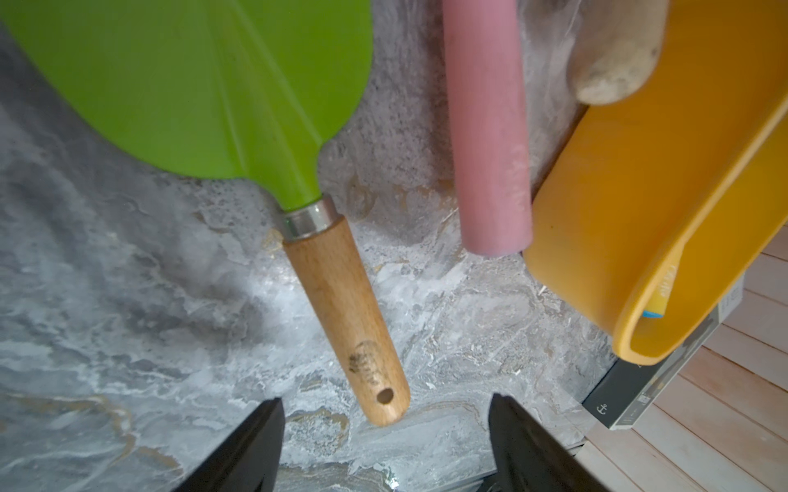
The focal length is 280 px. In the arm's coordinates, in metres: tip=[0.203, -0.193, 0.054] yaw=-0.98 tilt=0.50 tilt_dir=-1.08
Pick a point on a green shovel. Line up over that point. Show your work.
Green shovel: at (220, 87)
Spot straight below the gripper: (377, 391)
Error right in the image ≈ -0.026 m
Error up in the image ≈ 0.091 m
Image right, in the arm's axes = (cos(yaw), sin(yaw)) = (cos(-0.98), sin(-0.98)) = (0.557, -0.830)
Image up, in the arm's axes = (-sin(yaw), cos(yaw)) = (0.830, 0.557)
Move = error right · image right + error up · image up = -0.026 · (0.557, -0.830) + 0.091 · (0.830, 0.557) = (0.061, 0.072) m
New position = tip + move = (0.203, -0.193) + (0.061, 0.072) = (0.264, -0.121) m
Length of the move = √(0.061² + 0.072²) = 0.094 m
Lined up before moving (within 0.02 m)? 0.094 ≥ 0.02, so no
